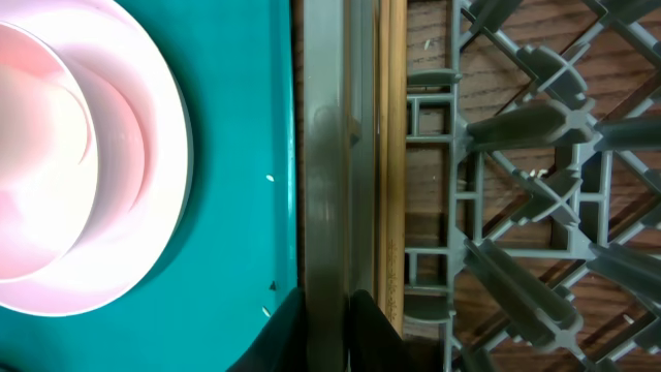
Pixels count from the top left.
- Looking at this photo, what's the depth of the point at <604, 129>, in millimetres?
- approx. 135 millimetres
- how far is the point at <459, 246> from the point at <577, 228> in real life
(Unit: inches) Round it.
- approx. 2 inches
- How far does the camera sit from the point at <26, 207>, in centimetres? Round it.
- approx. 20 centimetres
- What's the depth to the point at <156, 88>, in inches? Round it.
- approx. 7 inches
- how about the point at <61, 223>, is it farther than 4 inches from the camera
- yes
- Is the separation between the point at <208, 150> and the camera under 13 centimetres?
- no
